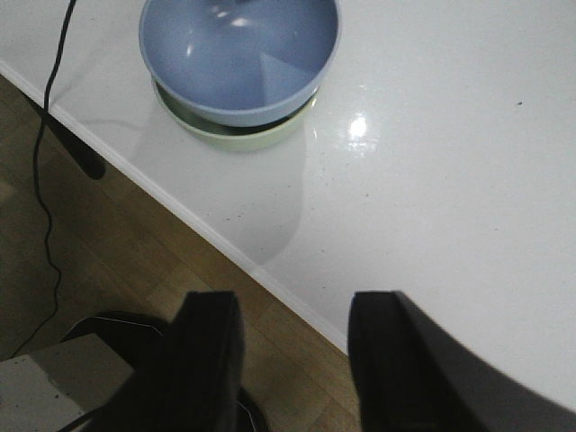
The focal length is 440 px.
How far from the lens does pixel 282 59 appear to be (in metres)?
0.38

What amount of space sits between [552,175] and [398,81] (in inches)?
6.06

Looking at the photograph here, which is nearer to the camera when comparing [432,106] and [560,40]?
[432,106]

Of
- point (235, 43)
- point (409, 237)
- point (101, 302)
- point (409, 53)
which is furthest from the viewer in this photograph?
point (101, 302)

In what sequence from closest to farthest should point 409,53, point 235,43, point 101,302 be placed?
point 235,43
point 409,53
point 101,302

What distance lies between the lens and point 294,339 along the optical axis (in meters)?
1.08

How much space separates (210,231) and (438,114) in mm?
226

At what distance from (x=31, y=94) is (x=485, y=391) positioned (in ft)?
1.48

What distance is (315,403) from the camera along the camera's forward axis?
1.02m

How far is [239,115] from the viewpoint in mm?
299

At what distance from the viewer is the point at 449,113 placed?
1.308 feet

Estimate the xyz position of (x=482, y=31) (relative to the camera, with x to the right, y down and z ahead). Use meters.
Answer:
(0.193, -0.170, 0.436)

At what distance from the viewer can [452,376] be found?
0.251ft

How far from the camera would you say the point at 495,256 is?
34.9cm

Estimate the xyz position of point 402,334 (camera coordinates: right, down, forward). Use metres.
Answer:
(0.025, 0.027, 0.094)

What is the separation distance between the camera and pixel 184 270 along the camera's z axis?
1.14 m

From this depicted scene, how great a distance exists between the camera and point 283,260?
0.35 meters

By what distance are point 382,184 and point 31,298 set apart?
1060 mm

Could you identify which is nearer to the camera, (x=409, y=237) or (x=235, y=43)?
(x=409, y=237)

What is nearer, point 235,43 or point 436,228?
point 436,228

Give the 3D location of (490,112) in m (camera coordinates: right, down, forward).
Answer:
(0.183, -0.084, 0.399)

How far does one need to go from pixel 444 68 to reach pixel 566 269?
20.4 cm

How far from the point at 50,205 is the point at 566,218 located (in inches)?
47.57
